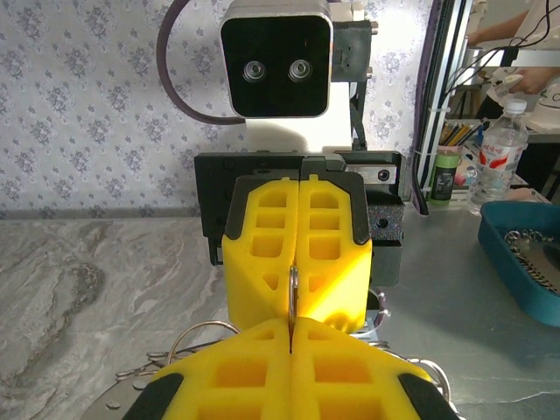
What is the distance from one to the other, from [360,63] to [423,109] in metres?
0.569

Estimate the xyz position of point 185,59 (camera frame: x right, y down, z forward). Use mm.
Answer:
(-178, -274, 617)

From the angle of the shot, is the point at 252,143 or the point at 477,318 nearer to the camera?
the point at 252,143

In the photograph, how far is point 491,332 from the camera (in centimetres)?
46.3

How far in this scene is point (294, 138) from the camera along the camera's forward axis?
0.169 m

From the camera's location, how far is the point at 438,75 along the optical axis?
0.597m

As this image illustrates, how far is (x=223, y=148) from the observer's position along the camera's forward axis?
0.709 m

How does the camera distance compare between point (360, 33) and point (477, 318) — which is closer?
point (360, 33)

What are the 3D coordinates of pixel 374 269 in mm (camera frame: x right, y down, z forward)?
(45, 30, 174)

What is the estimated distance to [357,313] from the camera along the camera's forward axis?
0.115 m

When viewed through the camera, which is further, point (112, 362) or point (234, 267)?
point (112, 362)

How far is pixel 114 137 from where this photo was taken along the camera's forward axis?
2.282 feet

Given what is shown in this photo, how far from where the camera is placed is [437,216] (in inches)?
27.64

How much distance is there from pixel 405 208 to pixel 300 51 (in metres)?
0.652

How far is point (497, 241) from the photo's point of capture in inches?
21.32

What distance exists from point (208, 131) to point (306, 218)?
611mm

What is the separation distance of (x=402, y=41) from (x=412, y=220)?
334 mm
